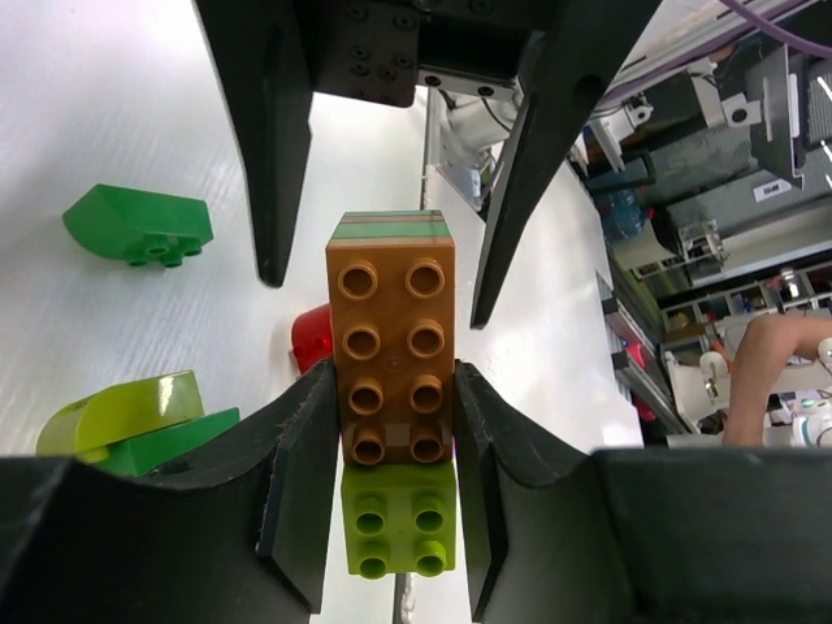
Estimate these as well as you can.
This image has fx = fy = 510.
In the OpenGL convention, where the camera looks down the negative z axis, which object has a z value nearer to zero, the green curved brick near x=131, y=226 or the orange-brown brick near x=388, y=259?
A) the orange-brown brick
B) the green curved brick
A)
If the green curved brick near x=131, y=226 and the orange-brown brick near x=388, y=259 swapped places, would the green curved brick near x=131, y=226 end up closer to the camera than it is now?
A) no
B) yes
B)
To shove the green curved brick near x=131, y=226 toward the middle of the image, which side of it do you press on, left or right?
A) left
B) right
A)
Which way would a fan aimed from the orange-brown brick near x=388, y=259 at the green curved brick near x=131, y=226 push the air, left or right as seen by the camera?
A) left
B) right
A)
